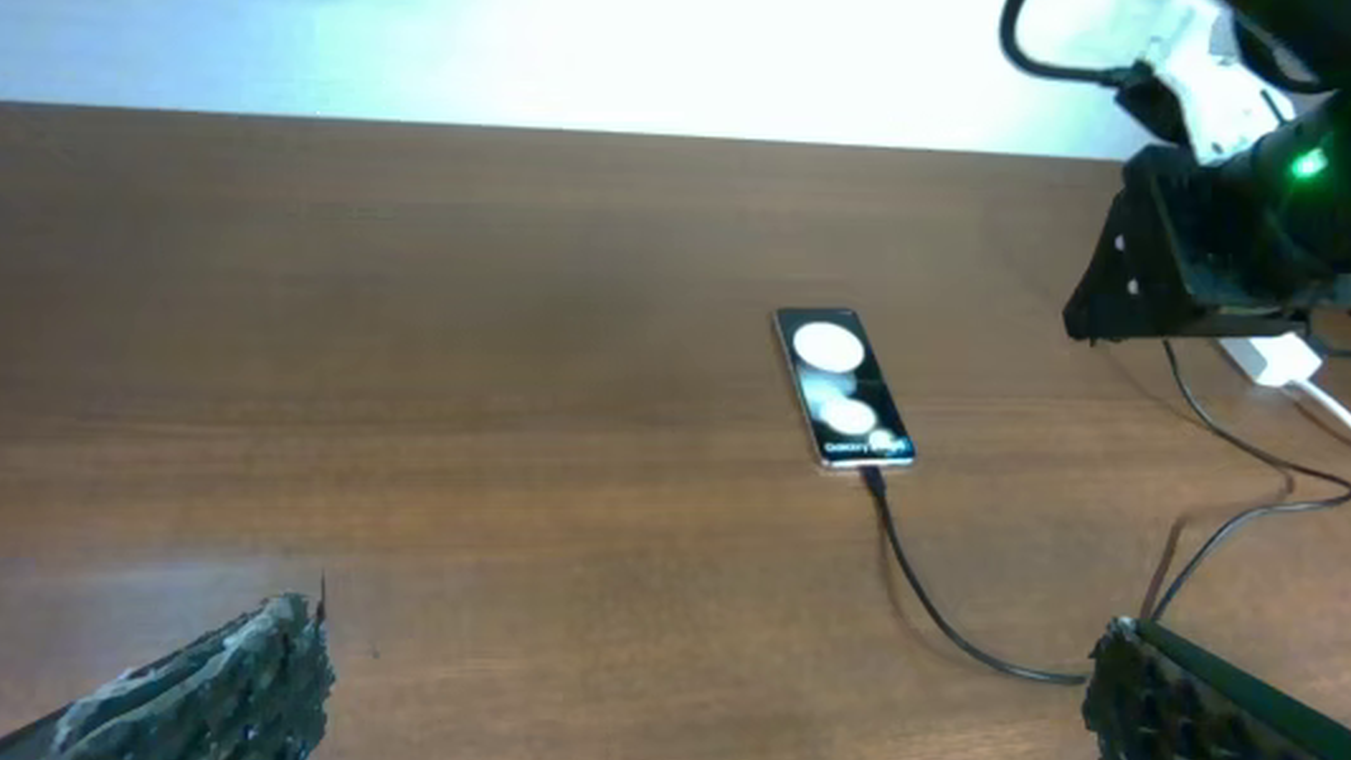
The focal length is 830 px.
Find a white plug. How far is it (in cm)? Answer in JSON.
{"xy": [1278, 361], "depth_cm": 70.4}
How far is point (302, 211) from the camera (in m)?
0.69
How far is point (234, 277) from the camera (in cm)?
61.2
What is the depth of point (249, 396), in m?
0.53
